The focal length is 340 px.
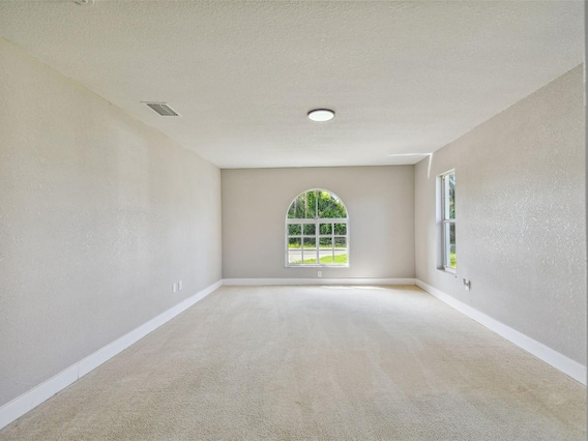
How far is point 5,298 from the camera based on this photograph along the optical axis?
2.16 meters

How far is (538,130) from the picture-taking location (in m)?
2.91

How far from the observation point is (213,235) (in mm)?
6476

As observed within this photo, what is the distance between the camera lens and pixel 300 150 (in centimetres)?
529

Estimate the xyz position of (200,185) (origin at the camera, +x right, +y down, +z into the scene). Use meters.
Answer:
(-1.57, -0.58, 5.77)

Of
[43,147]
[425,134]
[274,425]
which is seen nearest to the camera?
[274,425]

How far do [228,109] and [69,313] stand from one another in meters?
2.23

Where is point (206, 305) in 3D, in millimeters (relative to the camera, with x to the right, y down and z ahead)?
(-1306, 1283, 5139)

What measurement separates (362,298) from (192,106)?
3.84 meters

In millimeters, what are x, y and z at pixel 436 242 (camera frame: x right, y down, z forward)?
(2347, 368, 5493)

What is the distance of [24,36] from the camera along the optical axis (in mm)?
2148

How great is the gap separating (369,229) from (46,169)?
5.42 metres

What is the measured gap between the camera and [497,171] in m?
3.58

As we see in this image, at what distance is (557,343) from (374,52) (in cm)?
275

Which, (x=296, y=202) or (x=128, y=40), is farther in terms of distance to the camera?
(x=296, y=202)

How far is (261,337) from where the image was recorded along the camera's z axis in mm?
3623

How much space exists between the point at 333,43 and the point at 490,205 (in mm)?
2679

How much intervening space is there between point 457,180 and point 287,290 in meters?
3.43

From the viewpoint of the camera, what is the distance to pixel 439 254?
5.50 meters

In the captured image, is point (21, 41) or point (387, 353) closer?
point (21, 41)

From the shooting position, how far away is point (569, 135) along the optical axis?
2.57m

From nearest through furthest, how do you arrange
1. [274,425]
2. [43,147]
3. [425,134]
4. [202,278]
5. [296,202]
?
[274,425]
[43,147]
[425,134]
[202,278]
[296,202]

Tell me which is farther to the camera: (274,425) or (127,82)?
(127,82)
